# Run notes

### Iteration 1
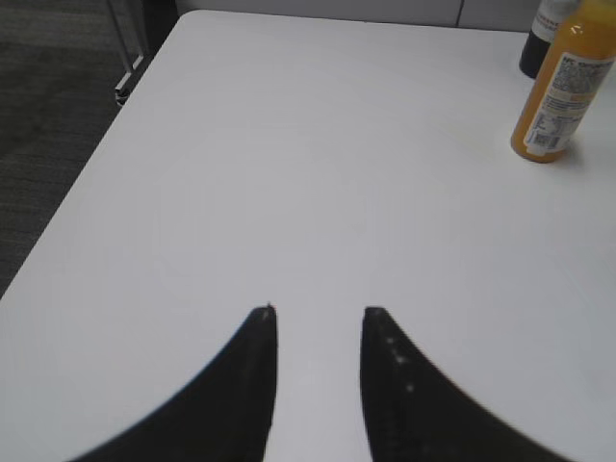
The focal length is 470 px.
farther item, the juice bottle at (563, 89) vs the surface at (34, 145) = The surface at (34, 145)
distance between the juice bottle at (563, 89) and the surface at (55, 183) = 135.3cm

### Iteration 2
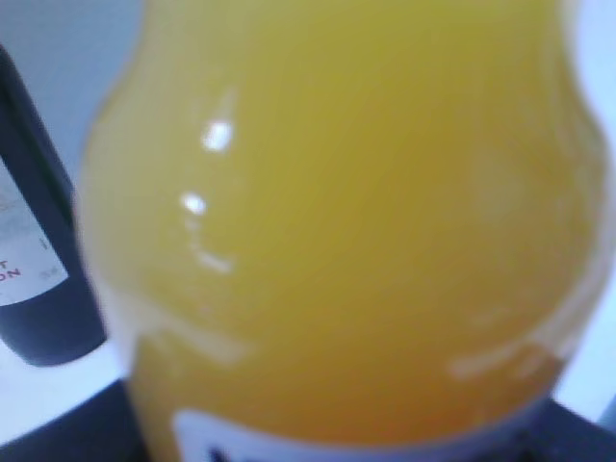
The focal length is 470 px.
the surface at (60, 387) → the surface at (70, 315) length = 3.6cm
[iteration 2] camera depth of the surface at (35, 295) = 22.1cm
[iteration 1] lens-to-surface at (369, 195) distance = 46.6cm
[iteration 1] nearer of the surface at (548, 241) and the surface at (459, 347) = The surface at (459, 347)
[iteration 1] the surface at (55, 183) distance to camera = 137.4cm
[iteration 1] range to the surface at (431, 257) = 41.6cm
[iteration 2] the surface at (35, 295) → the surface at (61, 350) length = 3.6cm
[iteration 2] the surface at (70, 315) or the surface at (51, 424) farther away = The surface at (70, 315)
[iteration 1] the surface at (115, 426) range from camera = 33.5cm
